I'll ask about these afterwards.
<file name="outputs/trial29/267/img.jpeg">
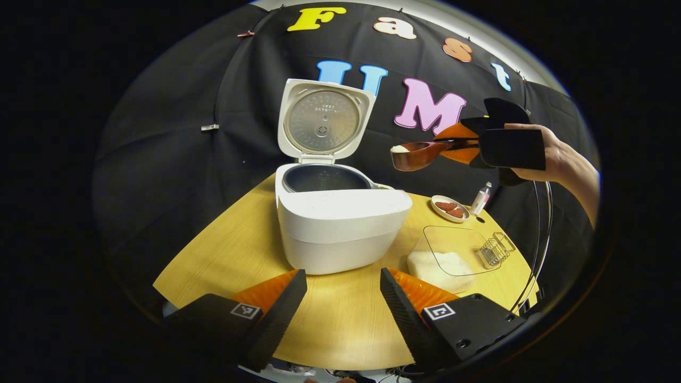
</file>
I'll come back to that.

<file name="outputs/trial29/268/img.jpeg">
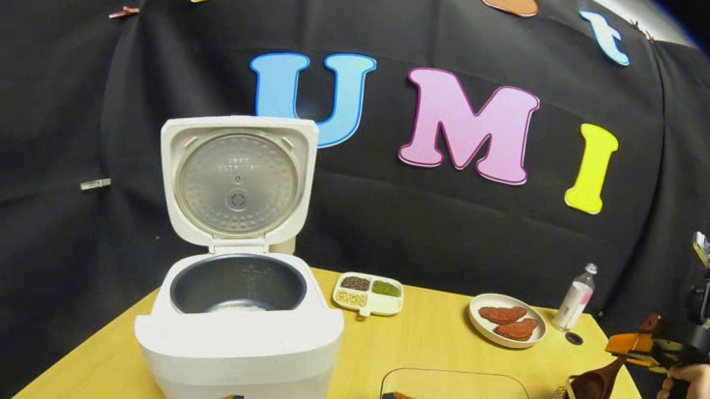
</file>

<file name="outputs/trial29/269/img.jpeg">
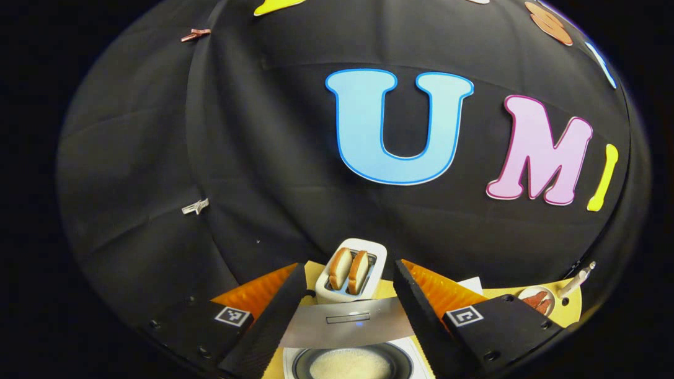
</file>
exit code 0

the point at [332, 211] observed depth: 21.4 inches
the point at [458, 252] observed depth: 18.6 inches
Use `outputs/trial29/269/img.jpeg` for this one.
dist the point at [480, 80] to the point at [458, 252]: 20.4 inches
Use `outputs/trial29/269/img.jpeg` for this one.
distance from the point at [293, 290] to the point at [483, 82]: 20.2 inches
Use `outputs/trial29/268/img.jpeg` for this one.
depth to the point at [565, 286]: 28.1 inches
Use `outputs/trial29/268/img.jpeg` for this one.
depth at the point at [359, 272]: 32.8 inches
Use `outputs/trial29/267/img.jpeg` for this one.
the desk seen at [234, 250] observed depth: 12.7 inches
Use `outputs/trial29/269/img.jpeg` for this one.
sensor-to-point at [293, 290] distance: 4.8 inches
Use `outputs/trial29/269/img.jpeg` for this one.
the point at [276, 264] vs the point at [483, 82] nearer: the point at [483, 82]
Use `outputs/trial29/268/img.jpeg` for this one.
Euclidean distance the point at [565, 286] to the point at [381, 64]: 33.0 inches
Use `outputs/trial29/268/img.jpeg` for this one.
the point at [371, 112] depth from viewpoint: 29.9 inches
